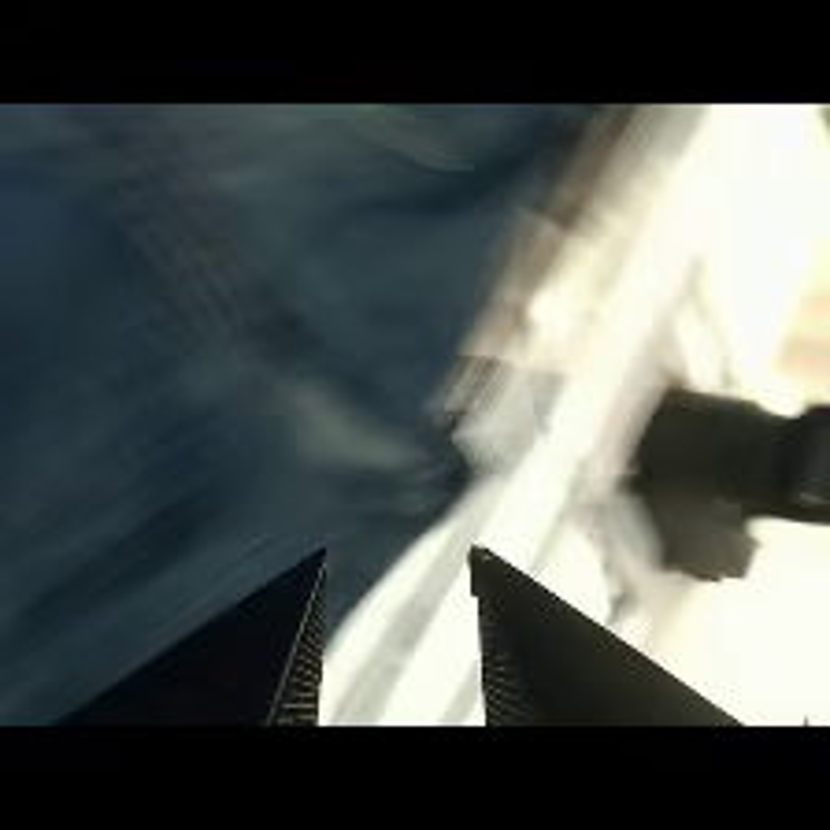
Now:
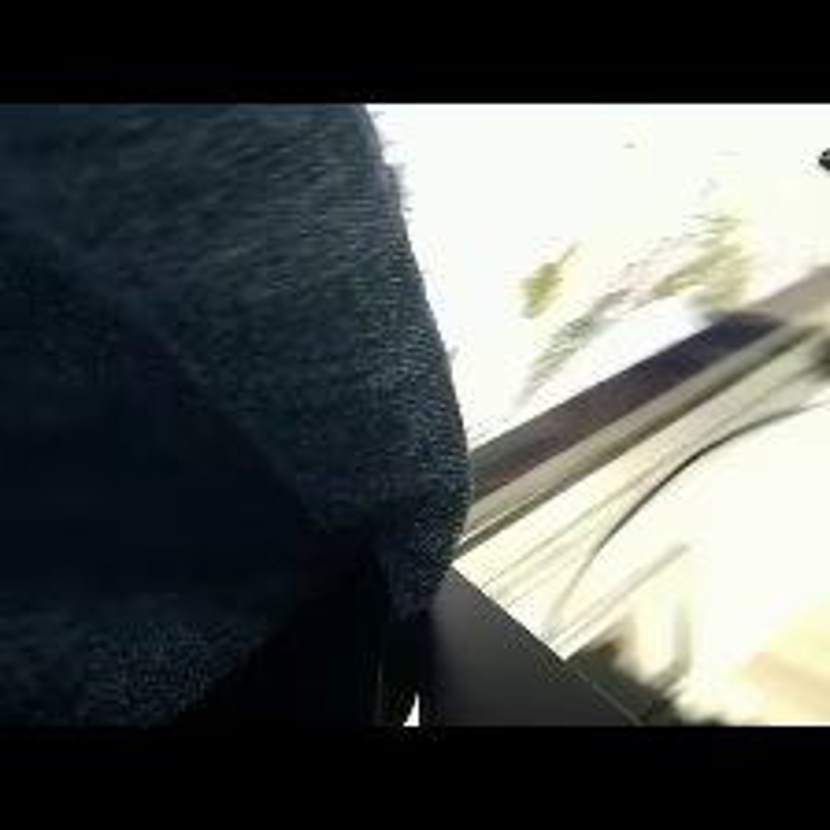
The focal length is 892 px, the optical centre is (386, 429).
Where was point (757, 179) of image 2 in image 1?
out of view
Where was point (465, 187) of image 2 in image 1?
out of view
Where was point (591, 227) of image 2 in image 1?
out of view
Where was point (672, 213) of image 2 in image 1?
out of view
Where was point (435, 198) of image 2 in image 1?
out of view
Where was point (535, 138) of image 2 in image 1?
out of view
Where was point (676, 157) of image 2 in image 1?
out of view
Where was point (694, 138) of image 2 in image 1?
out of view
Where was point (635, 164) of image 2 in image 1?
out of view
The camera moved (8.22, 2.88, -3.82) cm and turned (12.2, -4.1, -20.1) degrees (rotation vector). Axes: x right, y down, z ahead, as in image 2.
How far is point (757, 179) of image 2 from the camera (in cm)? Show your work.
Match in image 1: out of view, so can't triangulate
Depth by eye ≈ 68.4 cm
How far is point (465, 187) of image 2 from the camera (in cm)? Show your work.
Match in image 1: out of view, so can't triangulate
Depth by eye ≈ 50.2 cm
